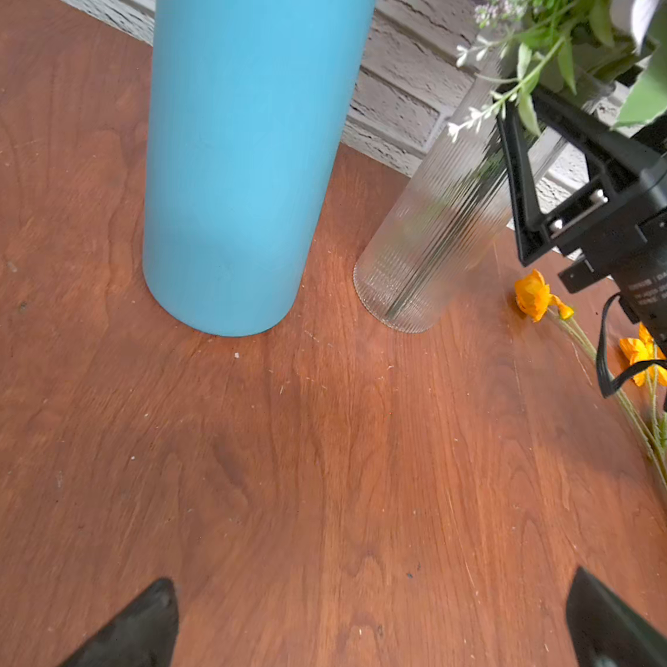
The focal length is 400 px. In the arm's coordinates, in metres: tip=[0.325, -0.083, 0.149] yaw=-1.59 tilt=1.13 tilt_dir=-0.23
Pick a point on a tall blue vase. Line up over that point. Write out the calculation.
Tall blue vase: pixel (242, 164)
Spot straight below the gripper: (261, 628)
Error right in the picture ≈ -0.060 m
Error up in the picture ≈ 0.159 m
Picture right, in the arm's axes = (cos(yaw), sin(yaw)) = (cos(-1.59), sin(-1.59)) = (-0.019, -1.000)
Picture up, in the arm's axes = (-sin(yaw), cos(yaw)) = (1.000, -0.019)
Move = error right × picture right + error up × picture up = -0.060 × (-0.019, -1.000) + 0.159 × (1.000, -0.019) = (0.160, 0.057) m
Goal = tip + move = (0.325, -0.083) + (0.160, 0.057) = (0.485, -0.026) m
Distance to move = √(0.160² + 0.057²) = 0.170 m
Lined up before the move (within 0.02 m)? 0.170 ≥ 0.02, so no
